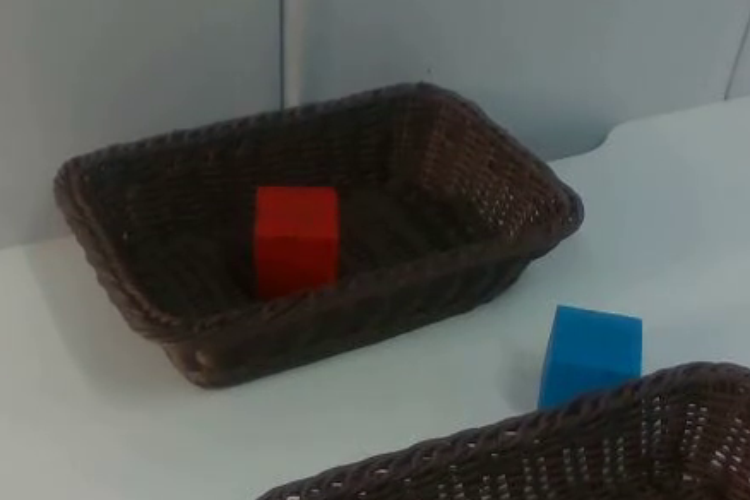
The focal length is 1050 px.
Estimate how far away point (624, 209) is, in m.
0.77
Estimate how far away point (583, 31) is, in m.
0.78
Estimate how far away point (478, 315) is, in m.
0.67
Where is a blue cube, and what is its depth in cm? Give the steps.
Location: (593, 350)
Edges: (546, 356), (641, 369)
Apparent size = sqrt((641 - 546)^2 + (369 - 356)^2) = 96 px
Actual size: about 5.1 cm
Depth = focal length * actual size / apparent size = 1050 * 5.1 / 96 = 55.8 cm
